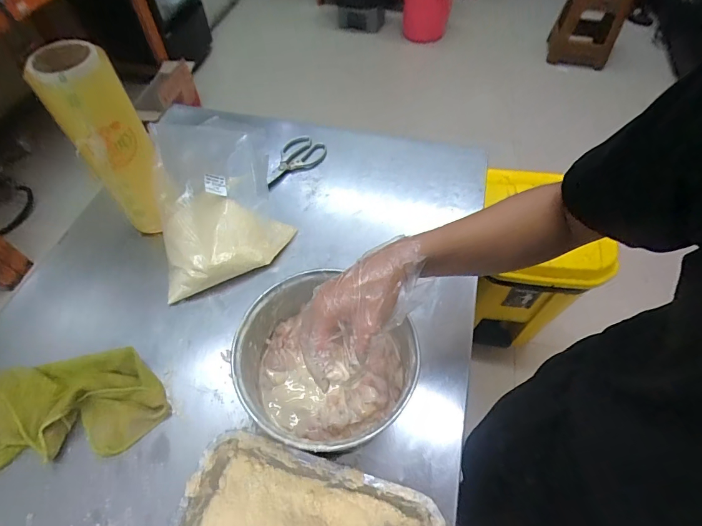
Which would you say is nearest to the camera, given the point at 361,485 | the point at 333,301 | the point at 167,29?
the point at 333,301

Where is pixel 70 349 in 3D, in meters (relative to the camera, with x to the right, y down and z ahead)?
(-0.600, 0.185, 0.799)

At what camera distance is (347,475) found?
0.469m

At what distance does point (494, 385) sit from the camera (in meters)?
1.408

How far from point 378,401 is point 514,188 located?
982 millimetres

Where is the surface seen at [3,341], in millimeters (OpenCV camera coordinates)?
(-714, 162, 762)

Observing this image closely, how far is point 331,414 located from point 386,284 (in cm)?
24.8

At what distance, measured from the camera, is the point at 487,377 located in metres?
1.419

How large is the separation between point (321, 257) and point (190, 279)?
23.0 centimetres

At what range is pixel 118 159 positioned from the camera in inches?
23.64

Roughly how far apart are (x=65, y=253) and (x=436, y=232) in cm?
73.4

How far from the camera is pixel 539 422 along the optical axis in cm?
48.8

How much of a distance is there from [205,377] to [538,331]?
1205 millimetres

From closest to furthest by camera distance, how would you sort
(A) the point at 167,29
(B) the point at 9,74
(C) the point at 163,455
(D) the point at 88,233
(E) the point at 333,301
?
(E) the point at 333,301
(C) the point at 163,455
(D) the point at 88,233
(B) the point at 9,74
(A) the point at 167,29

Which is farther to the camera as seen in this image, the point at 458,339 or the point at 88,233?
the point at 88,233

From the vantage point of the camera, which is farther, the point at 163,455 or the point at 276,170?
the point at 276,170

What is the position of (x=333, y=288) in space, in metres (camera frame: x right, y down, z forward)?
(-0.018, 0.026, 0.376)

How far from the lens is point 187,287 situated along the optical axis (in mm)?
645

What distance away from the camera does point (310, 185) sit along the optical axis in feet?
2.635

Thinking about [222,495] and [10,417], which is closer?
[222,495]

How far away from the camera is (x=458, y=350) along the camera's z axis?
2.095ft

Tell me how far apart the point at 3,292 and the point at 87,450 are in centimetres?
171.2

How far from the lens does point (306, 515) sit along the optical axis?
469 millimetres
